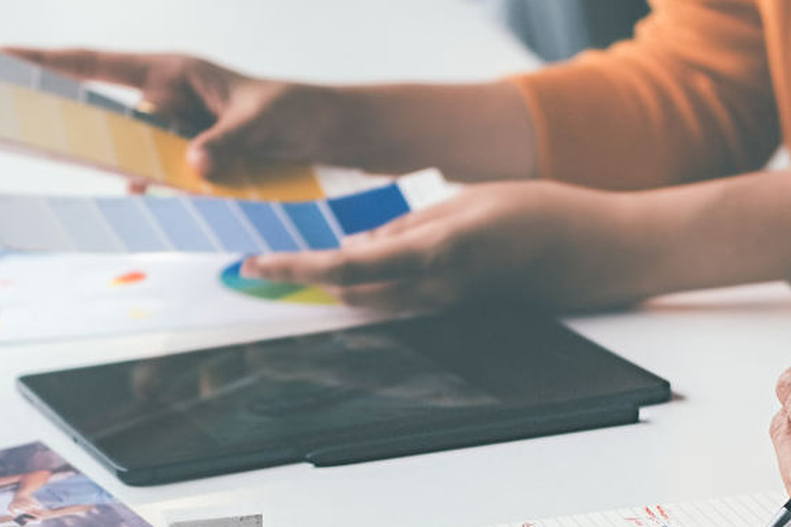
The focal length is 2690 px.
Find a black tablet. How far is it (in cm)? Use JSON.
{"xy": [344, 394], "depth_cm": 103.6}
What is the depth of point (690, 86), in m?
1.353
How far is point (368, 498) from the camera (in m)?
0.952
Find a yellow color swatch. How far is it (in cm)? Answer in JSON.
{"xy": [76, 131], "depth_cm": 118.6}
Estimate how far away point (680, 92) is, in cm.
134.2
